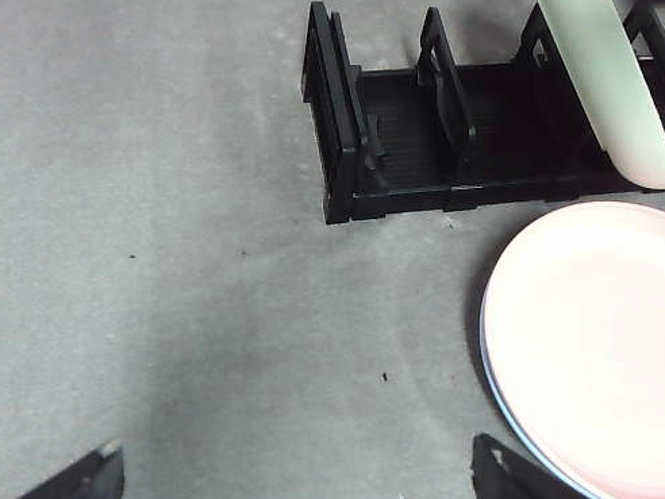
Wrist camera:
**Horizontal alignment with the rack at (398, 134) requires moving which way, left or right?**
right

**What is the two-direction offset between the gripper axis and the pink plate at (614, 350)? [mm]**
It's 199 mm to the right and 91 mm down in the gripper's frame.

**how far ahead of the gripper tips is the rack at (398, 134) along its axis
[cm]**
35.6 cm.

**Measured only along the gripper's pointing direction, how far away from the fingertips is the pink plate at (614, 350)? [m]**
About 0.253 m.

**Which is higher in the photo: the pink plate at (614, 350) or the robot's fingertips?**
In the photo, the pink plate at (614, 350) appears higher than the robot's fingertips.

